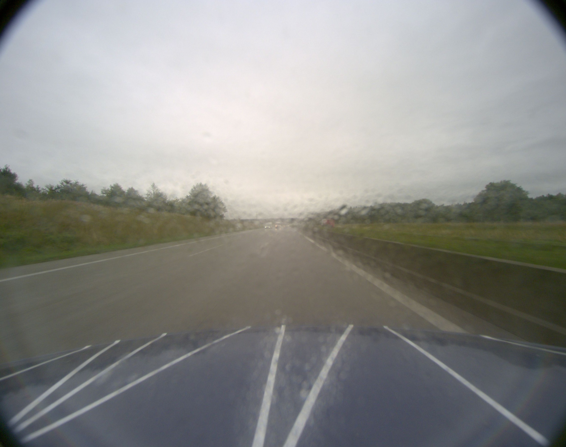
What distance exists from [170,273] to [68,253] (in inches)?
489

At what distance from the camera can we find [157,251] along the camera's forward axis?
13.8 m

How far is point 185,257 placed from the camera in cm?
1078

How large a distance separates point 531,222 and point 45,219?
50.3 metres

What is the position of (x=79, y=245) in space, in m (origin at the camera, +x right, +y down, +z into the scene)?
(-15.43, 1.47, 14.97)

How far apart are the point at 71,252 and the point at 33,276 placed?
27.7 ft

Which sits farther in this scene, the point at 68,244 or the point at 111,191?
the point at 111,191

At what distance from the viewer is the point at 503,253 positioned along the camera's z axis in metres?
4.81

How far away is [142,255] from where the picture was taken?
11941 mm

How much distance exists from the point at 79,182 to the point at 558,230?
7245 cm

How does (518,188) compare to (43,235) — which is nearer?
(43,235)

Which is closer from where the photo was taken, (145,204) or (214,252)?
(214,252)

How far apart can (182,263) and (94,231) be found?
14.2m

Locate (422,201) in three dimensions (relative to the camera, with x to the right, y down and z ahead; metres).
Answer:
(39.56, -6.96, 56.76)

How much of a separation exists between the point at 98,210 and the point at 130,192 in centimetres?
3140

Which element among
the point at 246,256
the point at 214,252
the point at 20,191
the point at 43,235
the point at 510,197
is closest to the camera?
the point at 246,256

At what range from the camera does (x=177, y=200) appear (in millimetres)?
68963

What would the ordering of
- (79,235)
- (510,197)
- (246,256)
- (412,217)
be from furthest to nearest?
(412,217)
(510,197)
(79,235)
(246,256)

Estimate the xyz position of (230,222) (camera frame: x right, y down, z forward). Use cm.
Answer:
(-1697, -100, 6326)

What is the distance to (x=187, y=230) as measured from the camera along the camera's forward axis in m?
32.6

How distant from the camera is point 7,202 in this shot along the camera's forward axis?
1618 centimetres

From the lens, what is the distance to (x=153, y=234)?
2373 cm

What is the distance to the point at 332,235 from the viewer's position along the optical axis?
519 inches
